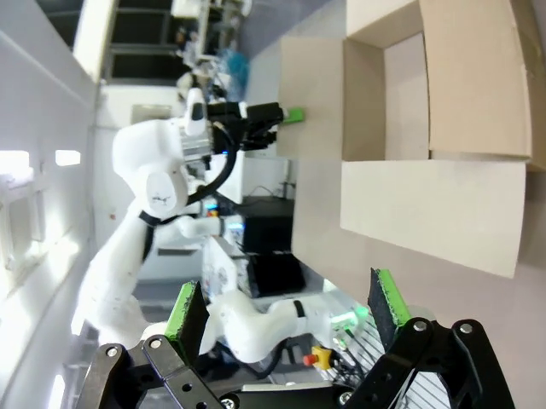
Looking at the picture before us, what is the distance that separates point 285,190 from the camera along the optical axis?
3051 millimetres

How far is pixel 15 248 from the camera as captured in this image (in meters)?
2.005

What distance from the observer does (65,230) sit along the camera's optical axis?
350.9 cm

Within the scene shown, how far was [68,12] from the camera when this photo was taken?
4355 mm

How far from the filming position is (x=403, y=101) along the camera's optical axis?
1.716 feet

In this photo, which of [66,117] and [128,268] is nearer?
[128,268]

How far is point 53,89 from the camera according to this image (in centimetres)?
280.2

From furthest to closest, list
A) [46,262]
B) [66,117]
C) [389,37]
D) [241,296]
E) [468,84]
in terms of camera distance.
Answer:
1. [66,117]
2. [46,262]
3. [241,296]
4. [389,37]
5. [468,84]

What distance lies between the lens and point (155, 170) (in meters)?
0.513

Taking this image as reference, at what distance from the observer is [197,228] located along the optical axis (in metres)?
1.864

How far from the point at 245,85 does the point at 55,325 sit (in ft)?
12.773

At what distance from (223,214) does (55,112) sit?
2.791 metres

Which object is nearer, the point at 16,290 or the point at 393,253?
the point at 393,253

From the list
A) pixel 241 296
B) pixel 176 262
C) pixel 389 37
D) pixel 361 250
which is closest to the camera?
pixel 389 37

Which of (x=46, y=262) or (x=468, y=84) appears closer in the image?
(x=468, y=84)

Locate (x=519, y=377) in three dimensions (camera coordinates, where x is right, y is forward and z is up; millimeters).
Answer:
(351, 296, -238)

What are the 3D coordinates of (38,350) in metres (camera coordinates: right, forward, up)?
(-2.275, 2.171, -1.353)

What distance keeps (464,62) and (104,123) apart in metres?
6.193

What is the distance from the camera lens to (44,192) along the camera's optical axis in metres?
2.792

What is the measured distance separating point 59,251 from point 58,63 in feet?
7.592

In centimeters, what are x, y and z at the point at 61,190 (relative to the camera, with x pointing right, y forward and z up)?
(-277.9, 342.1, 27.1)

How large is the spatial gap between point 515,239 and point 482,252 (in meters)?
0.048

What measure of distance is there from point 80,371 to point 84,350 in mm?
430
